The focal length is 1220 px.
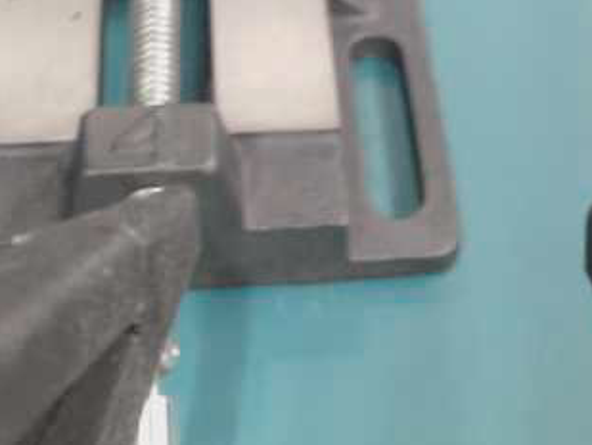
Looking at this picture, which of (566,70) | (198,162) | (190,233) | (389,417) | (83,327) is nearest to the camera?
(83,327)

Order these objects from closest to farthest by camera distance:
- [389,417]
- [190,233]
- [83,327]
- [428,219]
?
[83,327] → [190,233] → [389,417] → [428,219]

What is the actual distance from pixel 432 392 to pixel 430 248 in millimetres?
40

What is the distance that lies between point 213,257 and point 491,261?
80mm

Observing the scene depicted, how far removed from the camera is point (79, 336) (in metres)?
0.121

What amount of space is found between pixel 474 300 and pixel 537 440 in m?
0.044

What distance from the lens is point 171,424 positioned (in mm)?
276

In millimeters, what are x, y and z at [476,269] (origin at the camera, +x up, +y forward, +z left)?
(-13, 345, -51)

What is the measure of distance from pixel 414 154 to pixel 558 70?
64 millimetres

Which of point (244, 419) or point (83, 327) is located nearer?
point (83, 327)

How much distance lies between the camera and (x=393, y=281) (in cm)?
34.2

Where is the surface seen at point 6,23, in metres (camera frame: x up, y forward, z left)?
(0.057, 0.352, 0.083)

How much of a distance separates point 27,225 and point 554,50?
0.598 feet

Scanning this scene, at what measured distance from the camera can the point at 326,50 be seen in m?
0.352

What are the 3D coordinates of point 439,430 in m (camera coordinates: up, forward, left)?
(-0.054, 0.317, -0.037)

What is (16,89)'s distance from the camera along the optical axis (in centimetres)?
33.8

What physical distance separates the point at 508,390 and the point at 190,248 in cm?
17.7

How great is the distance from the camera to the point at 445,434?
31.6 cm

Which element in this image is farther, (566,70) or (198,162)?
(566,70)

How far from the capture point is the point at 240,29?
1.163ft

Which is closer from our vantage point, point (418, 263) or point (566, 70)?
point (418, 263)

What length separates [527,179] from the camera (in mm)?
364

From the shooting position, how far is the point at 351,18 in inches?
15.23
